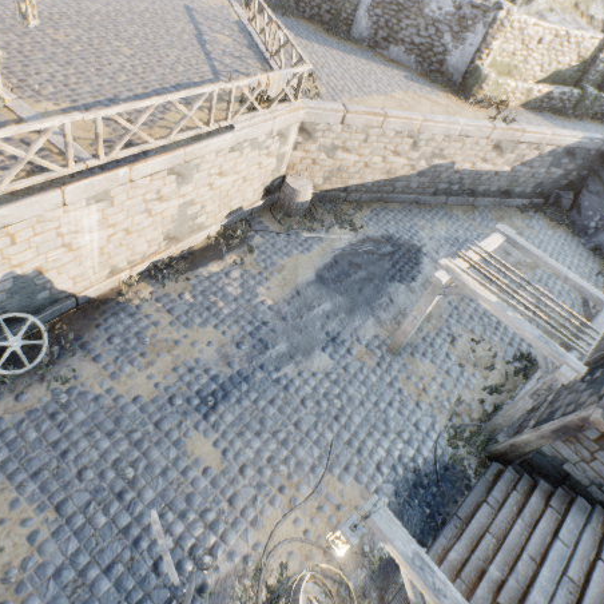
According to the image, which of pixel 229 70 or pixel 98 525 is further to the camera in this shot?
pixel 229 70

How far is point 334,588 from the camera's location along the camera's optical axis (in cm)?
762

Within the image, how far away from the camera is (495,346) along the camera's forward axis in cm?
1257

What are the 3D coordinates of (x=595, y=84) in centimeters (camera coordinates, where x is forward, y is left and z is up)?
(1941, -1341, 1002)

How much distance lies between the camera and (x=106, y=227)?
29.1ft

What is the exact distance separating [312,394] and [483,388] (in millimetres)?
4547

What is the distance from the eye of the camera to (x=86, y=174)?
25.2 feet

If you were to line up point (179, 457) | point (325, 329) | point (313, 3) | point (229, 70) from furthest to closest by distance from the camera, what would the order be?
point (313, 3) → point (229, 70) → point (325, 329) → point (179, 457)

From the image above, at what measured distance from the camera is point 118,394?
28.3ft

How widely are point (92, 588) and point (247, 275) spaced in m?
7.29

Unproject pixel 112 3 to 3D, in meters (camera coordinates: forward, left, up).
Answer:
(14.12, 6.82, 10.76)

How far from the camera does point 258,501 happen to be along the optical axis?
26.7 ft

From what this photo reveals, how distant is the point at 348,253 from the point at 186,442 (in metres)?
7.65

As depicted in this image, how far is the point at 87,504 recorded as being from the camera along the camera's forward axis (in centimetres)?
732

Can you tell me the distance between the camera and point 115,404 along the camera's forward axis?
8.48 metres

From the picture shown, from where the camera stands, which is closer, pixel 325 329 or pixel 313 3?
pixel 325 329

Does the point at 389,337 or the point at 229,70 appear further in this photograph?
the point at 229,70

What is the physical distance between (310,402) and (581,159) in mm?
16381

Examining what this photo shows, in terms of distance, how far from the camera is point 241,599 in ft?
22.6

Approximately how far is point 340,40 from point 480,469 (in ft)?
57.0

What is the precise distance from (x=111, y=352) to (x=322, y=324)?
16.9 feet

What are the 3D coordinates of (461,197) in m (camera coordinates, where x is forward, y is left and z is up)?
(17.50, -6.49, 4.36)

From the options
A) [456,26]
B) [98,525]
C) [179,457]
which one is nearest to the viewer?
[98,525]
